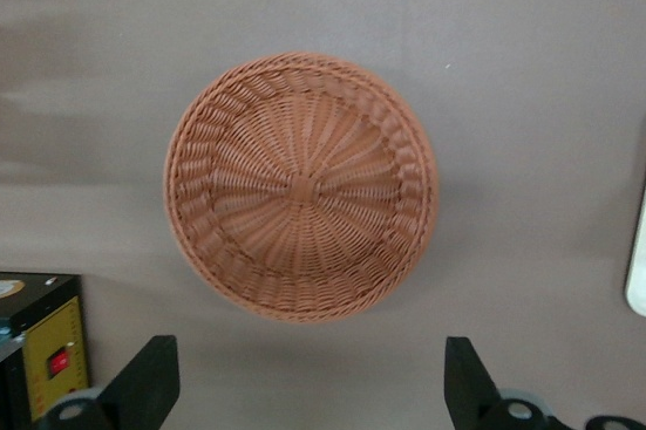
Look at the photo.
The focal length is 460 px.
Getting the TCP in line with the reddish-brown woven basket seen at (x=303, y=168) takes 3.8 centimetres to the left and 2.7 centimetres up.
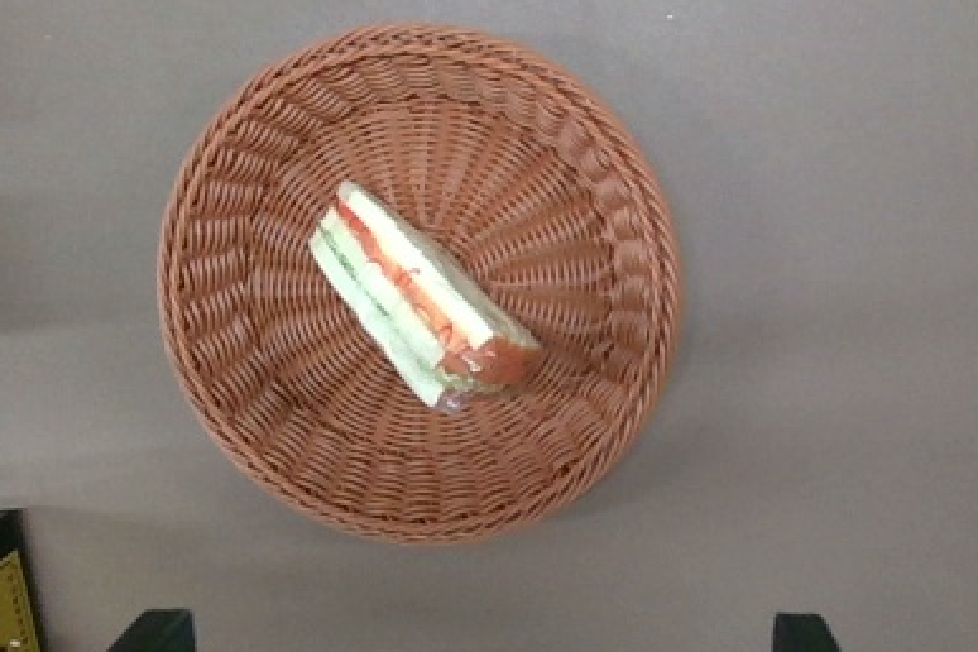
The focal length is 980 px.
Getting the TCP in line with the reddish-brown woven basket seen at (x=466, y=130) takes 4.3 centimetres to the left and 9.0 centimetres up.
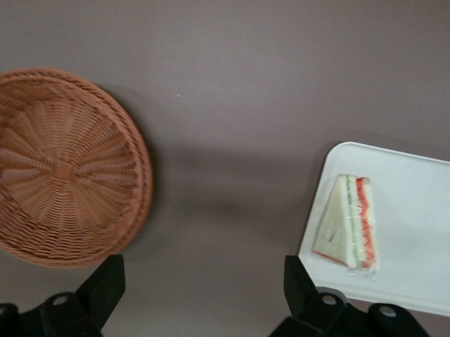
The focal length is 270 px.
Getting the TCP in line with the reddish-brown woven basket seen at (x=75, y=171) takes 22.4 centimetres to the left and 0.9 centimetres up.
